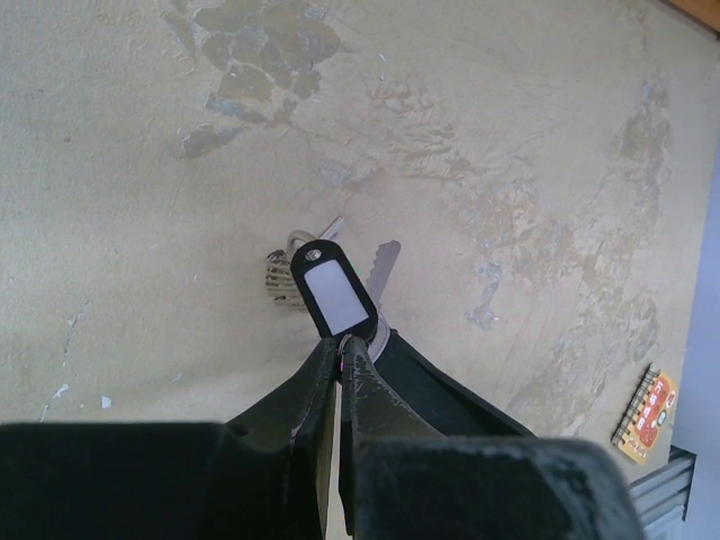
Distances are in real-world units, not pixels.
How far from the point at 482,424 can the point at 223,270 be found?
0.17 m

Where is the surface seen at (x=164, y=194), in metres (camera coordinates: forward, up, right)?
(0.233, 0.043, -0.107)

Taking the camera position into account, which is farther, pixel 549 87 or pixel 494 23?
pixel 549 87

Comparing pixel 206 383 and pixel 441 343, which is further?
pixel 441 343

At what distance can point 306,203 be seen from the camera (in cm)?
27.3

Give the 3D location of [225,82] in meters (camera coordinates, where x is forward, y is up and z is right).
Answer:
(0.239, 0.105, -0.077)

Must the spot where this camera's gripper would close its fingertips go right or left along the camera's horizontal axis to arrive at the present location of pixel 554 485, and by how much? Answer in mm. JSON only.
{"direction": "right", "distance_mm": 22}

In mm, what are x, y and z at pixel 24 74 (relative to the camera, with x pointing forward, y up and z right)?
(197, 90, -155)

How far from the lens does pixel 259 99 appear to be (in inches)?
9.79

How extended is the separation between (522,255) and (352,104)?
0.20 meters

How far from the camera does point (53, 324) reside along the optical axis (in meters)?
0.22

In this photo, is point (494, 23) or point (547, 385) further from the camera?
point (547, 385)

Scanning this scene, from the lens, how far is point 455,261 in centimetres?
33.9

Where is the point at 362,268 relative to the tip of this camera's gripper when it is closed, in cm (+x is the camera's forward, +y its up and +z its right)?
(15.2, 2.9, 0.6)

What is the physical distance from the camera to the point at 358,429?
3.02 inches

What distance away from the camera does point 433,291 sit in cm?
33.4

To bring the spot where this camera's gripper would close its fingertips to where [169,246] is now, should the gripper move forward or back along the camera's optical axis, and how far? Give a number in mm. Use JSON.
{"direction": "forward", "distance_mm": 90}

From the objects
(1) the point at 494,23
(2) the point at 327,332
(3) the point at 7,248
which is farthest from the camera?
(1) the point at 494,23

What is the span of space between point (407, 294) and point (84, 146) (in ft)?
0.71

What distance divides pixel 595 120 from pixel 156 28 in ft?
1.18

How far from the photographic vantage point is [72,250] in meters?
0.22

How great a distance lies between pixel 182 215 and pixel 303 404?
0.18m

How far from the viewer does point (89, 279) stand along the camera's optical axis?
0.22 m

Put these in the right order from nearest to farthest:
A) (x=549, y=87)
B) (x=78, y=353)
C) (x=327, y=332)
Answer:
(x=327, y=332)
(x=78, y=353)
(x=549, y=87)

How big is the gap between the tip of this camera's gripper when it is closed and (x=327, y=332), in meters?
0.01

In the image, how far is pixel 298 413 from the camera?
0.278ft

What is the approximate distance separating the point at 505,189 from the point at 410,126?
104 millimetres
